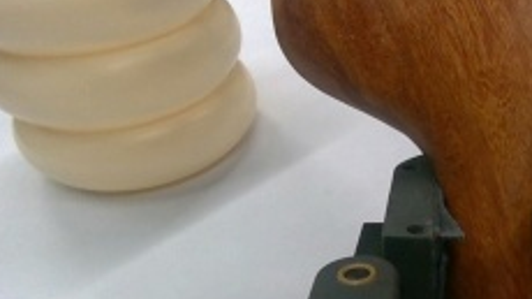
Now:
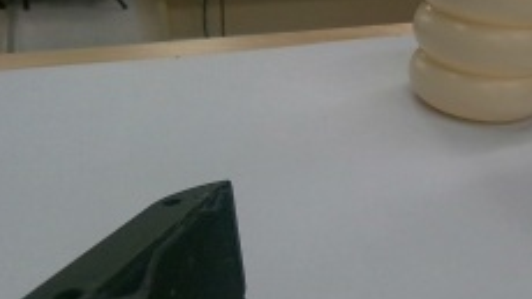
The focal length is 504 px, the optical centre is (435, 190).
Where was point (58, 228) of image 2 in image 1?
out of view
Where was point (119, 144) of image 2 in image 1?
out of view
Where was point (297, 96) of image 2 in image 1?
out of view
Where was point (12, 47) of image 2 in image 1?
out of view
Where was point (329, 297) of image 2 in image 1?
out of view
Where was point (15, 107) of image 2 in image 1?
out of view
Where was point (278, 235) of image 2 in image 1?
out of view
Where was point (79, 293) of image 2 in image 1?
on the gripper
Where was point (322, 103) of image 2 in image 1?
out of view
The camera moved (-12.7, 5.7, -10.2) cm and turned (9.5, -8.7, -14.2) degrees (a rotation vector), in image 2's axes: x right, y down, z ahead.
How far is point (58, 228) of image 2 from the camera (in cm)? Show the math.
Same point in image 1: out of view, so can't triangulate
Estimated depth ~ 21.1 cm
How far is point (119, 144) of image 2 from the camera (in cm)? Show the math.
Same point in image 1: out of view, so can't triangulate
Estimated depth ~ 27.2 cm
